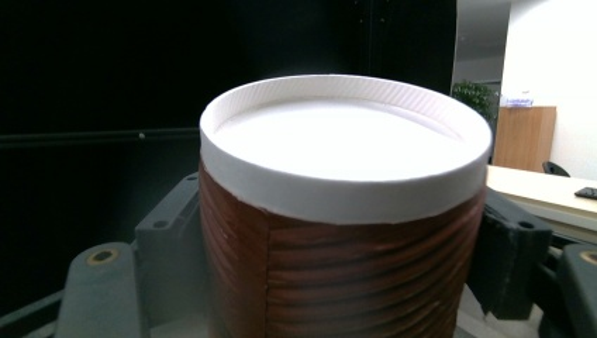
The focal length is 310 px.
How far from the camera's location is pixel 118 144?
109.6 cm

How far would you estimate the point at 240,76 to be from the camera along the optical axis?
1.25 meters

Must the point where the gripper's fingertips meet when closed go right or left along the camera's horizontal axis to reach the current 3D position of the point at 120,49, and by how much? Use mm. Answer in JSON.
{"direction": "left", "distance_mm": 619}

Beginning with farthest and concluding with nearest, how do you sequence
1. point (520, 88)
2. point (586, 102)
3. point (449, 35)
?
point (520, 88), point (586, 102), point (449, 35)

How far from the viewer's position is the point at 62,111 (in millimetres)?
1010

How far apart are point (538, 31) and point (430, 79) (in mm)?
3294

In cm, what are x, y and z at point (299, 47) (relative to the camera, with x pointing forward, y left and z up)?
(133.6, -0.5, 53.0)

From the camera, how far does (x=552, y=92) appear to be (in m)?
3.35

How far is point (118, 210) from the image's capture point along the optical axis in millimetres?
1149

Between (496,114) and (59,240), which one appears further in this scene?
(496,114)

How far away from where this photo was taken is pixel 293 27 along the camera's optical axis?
1302 mm

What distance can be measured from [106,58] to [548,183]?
194.2 cm

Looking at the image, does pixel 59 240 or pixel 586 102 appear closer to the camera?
pixel 59 240

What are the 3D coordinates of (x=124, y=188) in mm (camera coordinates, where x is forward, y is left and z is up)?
(1139, 649, -73)

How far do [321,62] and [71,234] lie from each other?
1217 mm

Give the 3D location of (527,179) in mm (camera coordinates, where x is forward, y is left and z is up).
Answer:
(1536, -1160, -56)

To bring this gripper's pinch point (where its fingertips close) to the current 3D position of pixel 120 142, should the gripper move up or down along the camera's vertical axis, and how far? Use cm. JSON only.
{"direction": "up", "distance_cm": 9.9}

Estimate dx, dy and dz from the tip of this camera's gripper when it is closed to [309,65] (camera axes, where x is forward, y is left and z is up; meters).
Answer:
(1.263, -0.040, 0.470)

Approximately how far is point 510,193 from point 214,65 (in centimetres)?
133.9

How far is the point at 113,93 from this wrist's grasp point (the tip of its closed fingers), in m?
1.19

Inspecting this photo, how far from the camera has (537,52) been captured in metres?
3.47

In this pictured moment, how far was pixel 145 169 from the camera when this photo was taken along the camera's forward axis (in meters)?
1.16

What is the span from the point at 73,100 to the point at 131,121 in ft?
0.59

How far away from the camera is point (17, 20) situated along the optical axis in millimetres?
911

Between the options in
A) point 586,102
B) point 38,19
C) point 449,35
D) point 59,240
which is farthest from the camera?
point 586,102

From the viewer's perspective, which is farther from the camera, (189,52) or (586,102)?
(586,102)

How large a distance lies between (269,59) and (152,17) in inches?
17.91
